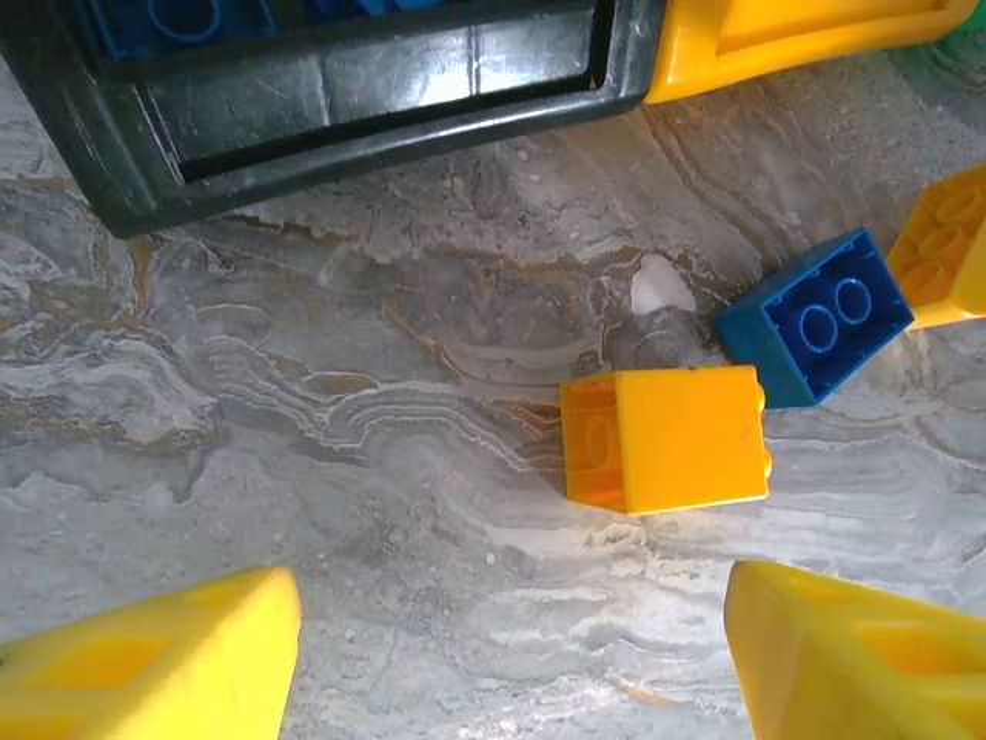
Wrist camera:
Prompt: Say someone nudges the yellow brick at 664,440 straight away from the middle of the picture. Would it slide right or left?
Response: Right.

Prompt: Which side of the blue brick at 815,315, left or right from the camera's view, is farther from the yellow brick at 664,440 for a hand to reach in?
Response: Right.

